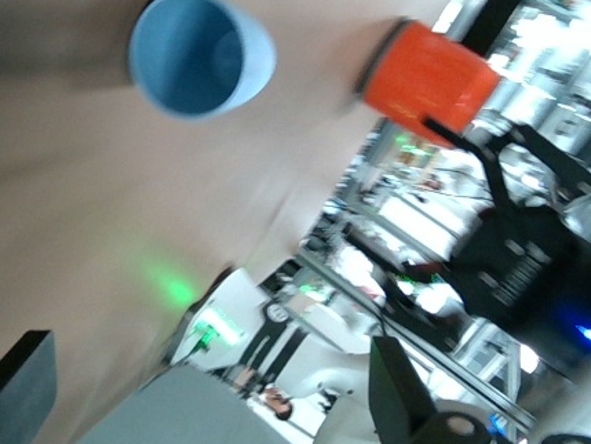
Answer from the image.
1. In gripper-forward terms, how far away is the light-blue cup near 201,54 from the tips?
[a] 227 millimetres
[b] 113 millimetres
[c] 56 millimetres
[a]
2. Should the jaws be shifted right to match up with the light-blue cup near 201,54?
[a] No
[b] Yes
[a]
